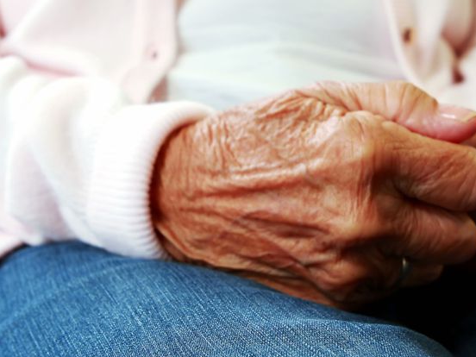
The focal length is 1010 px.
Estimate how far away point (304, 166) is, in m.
0.437
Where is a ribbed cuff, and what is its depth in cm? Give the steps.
Position in the image: (132, 173)
Edges: (109, 250), (156, 103)
Size in pixels = √((156 - 109)² + (250 - 103)²) = 154 px
Physical size ≈ 7.0 cm
Distance = focal length · physical size / size in pixels = 1010 · 7.0 / 154 = 45.9 cm
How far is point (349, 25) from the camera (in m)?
0.611
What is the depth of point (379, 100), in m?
0.460
